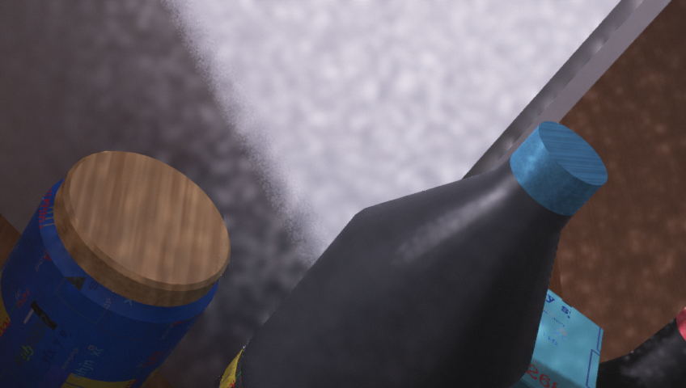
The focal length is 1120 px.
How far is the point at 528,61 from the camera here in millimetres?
482

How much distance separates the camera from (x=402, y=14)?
501mm

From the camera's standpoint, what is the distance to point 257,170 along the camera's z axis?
1.851ft

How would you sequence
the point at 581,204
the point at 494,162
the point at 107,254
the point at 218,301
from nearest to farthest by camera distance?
the point at 581,204 < the point at 107,254 < the point at 494,162 < the point at 218,301

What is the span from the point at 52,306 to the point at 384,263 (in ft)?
0.528

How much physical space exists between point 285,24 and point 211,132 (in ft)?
0.245

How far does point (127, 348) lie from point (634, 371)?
0.256 metres

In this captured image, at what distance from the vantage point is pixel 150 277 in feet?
1.531

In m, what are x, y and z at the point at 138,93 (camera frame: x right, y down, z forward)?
(-0.106, -0.052, 0.582)

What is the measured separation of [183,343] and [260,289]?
0.068 m

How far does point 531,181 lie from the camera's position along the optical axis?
14.97 inches

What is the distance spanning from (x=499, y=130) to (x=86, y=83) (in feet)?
0.755

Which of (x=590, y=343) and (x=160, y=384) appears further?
(x=160, y=384)

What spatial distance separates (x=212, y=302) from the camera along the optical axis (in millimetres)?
606

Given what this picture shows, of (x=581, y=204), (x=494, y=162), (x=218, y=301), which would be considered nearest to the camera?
(x=581, y=204)

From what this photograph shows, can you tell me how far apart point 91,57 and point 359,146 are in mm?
159

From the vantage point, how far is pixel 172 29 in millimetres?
560

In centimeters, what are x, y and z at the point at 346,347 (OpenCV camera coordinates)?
(0.1, 5.5, 40.3)

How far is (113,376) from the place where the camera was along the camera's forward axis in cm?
50.0

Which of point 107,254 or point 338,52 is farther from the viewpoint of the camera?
point 338,52

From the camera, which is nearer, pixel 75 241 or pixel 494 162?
pixel 75 241

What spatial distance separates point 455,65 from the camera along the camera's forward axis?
49.8 centimetres

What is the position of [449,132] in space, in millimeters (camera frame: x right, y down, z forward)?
(48, -28, 510)
